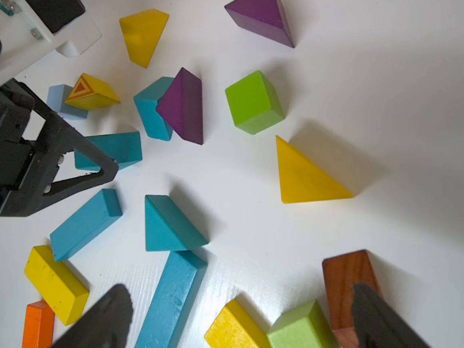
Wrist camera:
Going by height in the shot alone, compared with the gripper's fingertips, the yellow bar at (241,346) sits lower.
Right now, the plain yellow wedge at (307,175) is 91 mm from the gripper tips.
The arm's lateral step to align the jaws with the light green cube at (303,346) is 37 mm to the right.
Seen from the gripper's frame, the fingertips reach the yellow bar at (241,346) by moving 2 mm to the right, 107 mm down and 46 mm forward.
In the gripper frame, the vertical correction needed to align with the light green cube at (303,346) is 75 mm down.
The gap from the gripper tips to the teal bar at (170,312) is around 144 mm.
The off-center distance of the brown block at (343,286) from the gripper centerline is 63 mm to the right.
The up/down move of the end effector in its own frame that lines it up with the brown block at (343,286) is 54 mm down.
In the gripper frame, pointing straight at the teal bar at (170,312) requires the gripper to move down.
